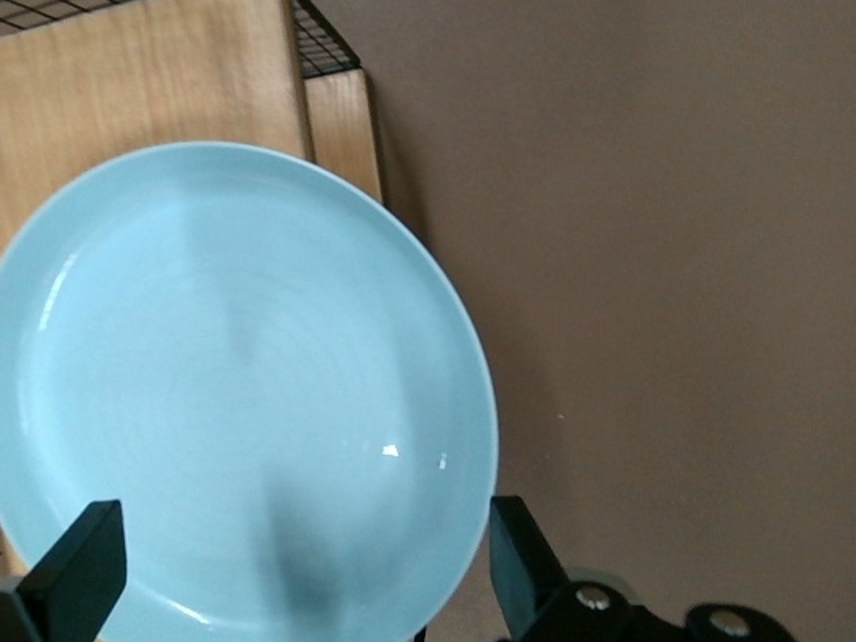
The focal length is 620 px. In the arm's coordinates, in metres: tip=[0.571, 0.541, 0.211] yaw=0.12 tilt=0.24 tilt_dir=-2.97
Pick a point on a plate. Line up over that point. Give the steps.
Plate: pixel (232, 401)
Where the gripper would land: (340, 453)
Gap right in the image ≈ -0.036 m
Gap up in the image ≈ 0.015 m
Image right, in the arm's axes = (cos(yaw), sin(yaw)) = (cos(0.12), sin(0.12)) = (0.993, 0.120)
Image up, in the arm's axes = (-sin(yaw), cos(yaw)) = (-0.120, 0.993)
Move = gap right * image right + gap up * image up = -0.036 * (0.993, 0.120) + 0.015 * (-0.120, 0.993) = (-0.038, 0.011) m
New position = tip + move = (0.571, 0.541) + (-0.038, 0.011) = (0.533, 0.552) m
Distance to move = sqrt((-0.038)^2 + 0.011^2) = 0.040 m
Lined up before the move (within 0.02 m)? 0.040 >= 0.02, so no
